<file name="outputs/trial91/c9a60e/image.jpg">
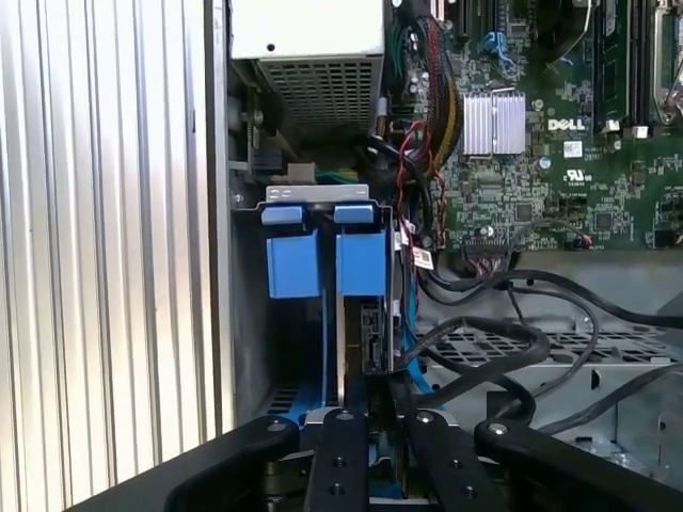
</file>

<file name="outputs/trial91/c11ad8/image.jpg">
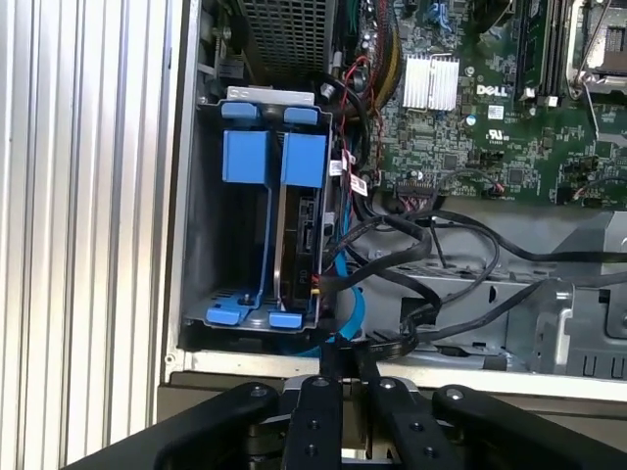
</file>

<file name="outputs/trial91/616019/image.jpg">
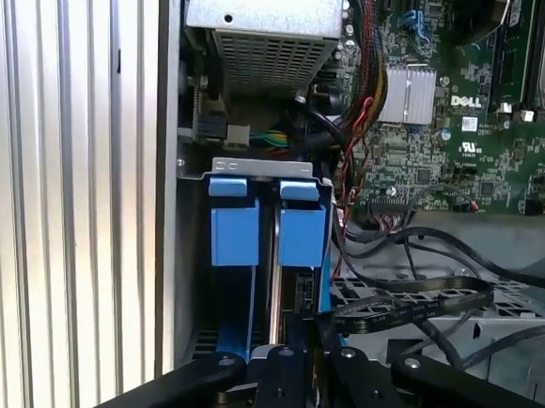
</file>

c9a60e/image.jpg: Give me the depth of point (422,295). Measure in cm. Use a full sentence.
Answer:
From where the picture was taken, point (422,295) is about 32.9 centimetres away.
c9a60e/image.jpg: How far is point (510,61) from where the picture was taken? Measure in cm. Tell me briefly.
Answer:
Point (510,61) is at a depth of 30.5 centimetres.
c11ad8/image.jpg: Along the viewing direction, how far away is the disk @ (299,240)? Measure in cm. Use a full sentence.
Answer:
As far as I can tell, the disk @ (299,240) is 20.6 centimetres from the camera.
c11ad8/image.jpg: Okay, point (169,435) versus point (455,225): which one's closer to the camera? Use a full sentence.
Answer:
Of point (455,225) and point (169,435), the one nearer the lens is point (169,435).
